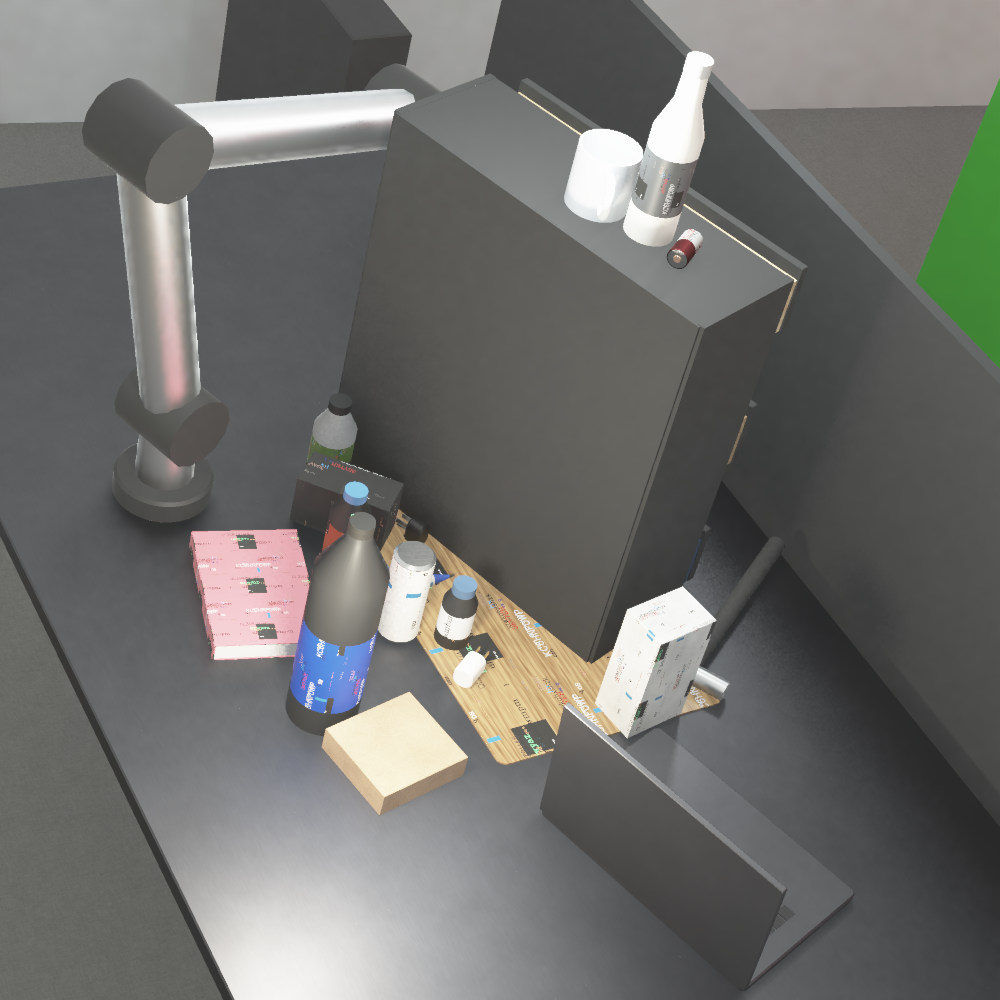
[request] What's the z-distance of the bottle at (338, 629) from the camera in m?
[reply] 2.40 m.
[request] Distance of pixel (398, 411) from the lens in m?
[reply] 2.76 m.
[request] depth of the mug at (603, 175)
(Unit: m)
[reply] 2.41 m.
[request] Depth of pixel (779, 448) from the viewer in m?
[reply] 2.99 m.
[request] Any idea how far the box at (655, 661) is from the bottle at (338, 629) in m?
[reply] 0.39 m.
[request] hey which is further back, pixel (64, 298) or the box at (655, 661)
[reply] Pixel (64, 298).
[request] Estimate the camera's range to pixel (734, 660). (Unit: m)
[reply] 2.76 m.
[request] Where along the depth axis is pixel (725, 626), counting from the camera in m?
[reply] 2.77 m.
